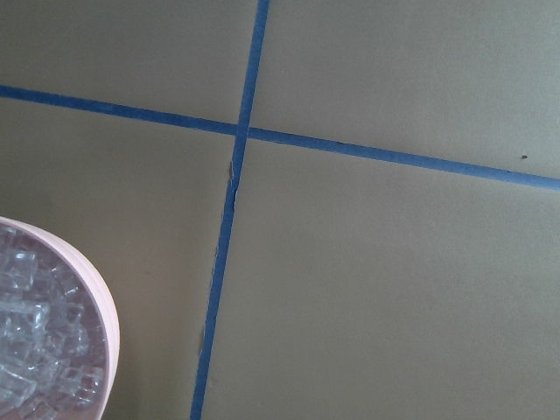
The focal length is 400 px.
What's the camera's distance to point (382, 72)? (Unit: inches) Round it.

14

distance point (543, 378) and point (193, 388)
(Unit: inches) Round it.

13

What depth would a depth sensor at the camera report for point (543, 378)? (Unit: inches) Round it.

15

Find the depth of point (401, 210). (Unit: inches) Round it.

15

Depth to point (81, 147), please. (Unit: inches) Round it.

14

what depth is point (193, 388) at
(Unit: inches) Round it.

15

